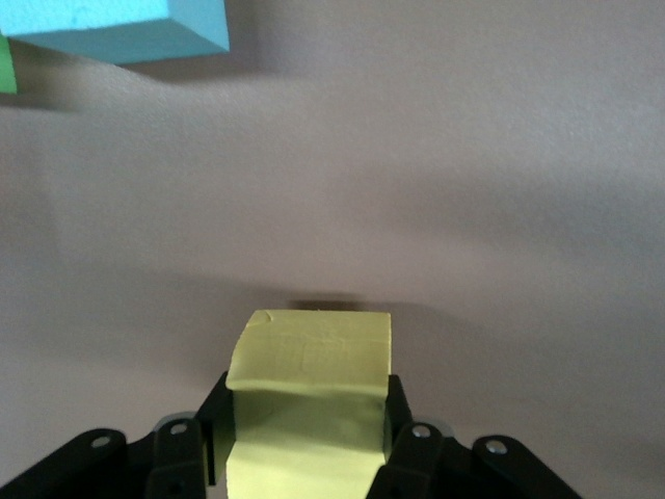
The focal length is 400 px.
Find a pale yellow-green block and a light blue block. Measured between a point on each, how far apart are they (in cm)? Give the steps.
Pale yellow-green block: at (308, 378), depth ~ 14.3 cm
Light blue block: at (121, 31), depth ~ 14.0 cm
Gap in the image plane ~ 13.9 cm
Depth gap = 14.3 - 14.0 = 0.3 cm
Total distance = sqrt(gap in the image plane**2 + depth gap**2) = sqrt(13.9**2 + 0.3**2) = 13.9 cm
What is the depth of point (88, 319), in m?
0.233
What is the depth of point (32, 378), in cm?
24.9
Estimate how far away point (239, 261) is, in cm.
21.4
